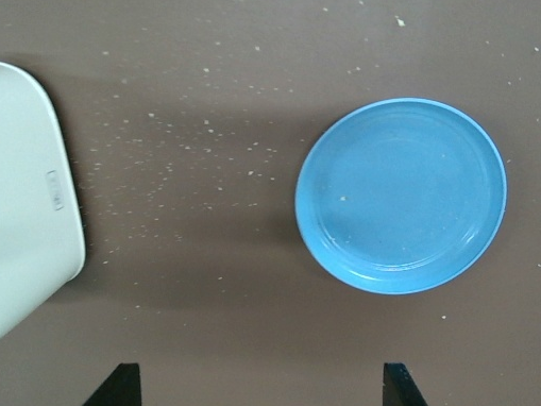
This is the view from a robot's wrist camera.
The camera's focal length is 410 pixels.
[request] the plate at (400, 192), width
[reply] About 19.7 centimeters.
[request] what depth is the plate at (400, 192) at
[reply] About 40.6 centimeters.
